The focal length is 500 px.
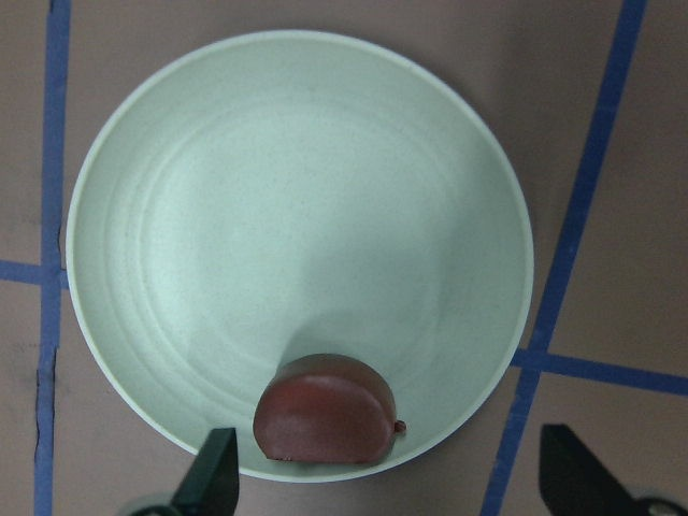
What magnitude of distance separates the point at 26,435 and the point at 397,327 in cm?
20.8

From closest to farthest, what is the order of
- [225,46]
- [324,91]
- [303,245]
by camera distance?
[225,46]
[324,91]
[303,245]

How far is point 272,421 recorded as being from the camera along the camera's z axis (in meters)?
0.21

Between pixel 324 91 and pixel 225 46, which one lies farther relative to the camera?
pixel 324 91

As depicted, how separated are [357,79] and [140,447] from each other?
21.8 centimetres

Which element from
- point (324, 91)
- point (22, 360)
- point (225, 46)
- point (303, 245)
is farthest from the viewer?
point (22, 360)

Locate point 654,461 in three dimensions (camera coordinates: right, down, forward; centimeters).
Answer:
(15.8, 10.6, 25.6)

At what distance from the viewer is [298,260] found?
23.5 cm

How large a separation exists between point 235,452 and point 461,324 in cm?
12.7

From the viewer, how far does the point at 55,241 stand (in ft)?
0.79

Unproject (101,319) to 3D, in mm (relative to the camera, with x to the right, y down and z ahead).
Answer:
(-112, 29, 226)

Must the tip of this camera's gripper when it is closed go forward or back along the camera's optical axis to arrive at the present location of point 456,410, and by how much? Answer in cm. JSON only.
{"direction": "forward", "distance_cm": 6.8}

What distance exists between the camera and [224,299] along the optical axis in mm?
240

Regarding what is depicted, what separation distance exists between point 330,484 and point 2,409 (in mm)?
179

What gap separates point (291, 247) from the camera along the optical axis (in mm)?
234

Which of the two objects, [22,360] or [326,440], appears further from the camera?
[22,360]

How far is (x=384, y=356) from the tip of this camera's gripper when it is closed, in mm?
85

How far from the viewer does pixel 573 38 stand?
21.1 centimetres

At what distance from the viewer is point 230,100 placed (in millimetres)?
214

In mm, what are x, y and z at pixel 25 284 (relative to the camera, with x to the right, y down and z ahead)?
(-160, 14, 246)

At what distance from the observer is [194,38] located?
21.7 cm

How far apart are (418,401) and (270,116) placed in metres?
0.15

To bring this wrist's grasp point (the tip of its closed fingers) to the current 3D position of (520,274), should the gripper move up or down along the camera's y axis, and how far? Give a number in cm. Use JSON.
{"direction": "up", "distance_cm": 5.1}

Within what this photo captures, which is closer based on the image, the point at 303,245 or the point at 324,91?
the point at 324,91

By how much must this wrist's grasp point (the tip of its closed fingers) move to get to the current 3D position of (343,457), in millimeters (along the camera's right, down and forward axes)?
(-14, 29, 55)

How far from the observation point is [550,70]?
0.703 ft

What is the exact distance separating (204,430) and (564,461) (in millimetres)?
172
